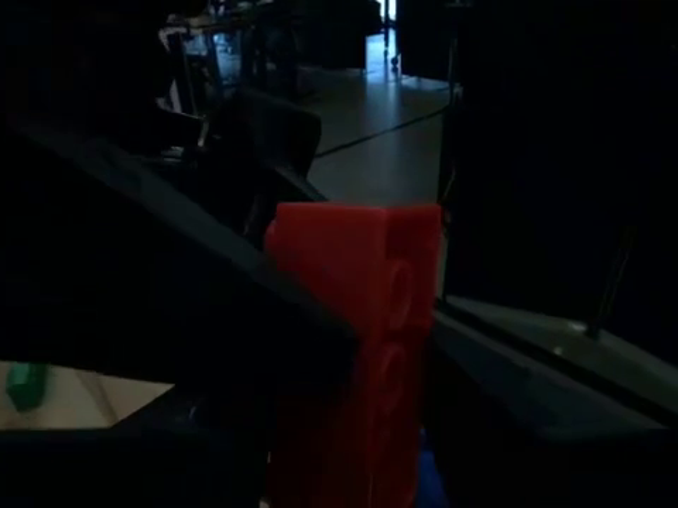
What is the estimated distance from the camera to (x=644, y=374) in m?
1.529

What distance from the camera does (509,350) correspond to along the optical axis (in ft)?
5.380

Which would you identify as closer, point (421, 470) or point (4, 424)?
point (421, 470)

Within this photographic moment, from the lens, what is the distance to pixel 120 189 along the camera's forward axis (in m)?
0.062

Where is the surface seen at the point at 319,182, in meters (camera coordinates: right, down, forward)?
(-0.130, -0.472, 3.036)

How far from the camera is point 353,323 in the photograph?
0.257 feet

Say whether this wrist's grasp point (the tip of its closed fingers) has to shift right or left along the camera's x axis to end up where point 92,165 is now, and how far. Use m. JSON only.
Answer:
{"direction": "left", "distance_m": 0.037}

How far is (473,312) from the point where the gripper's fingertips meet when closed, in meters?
1.807

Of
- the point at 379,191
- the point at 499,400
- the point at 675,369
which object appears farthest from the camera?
the point at 379,191

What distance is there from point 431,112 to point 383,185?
161.8 cm

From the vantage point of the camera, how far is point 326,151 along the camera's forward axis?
3.524m

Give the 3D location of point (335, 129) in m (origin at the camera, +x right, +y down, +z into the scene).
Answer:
(-0.034, -1.057, 3.887)

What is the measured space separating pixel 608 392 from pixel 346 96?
13.046 ft

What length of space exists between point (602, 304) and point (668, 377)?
0.280m

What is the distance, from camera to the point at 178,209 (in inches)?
2.68

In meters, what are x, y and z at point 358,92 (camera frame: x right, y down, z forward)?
(0.195, -1.707, 4.865)

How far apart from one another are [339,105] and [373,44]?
3.050 feet

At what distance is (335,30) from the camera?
4687mm

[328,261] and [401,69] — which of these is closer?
[328,261]

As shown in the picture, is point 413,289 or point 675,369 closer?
point 413,289

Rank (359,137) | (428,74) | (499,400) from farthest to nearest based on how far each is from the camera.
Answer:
(428,74) > (359,137) > (499,400)

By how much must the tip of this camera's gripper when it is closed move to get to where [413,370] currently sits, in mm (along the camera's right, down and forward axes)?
(13, 4, -17)

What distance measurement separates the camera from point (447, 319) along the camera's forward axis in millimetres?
1802

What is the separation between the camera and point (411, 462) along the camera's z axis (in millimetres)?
95

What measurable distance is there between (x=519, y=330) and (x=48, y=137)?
6.022ft

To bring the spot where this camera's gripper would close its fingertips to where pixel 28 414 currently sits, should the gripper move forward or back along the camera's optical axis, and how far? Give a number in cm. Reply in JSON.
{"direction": "forward", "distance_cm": 29.3}

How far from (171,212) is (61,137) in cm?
2.0
